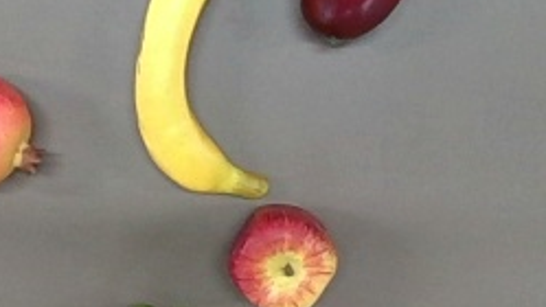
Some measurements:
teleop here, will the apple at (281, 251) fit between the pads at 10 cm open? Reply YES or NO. YES
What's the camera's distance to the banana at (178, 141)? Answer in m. 0.542 m
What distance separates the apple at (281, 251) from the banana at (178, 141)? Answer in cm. 9.5 cm
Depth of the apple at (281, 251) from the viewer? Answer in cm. 52.7 cm
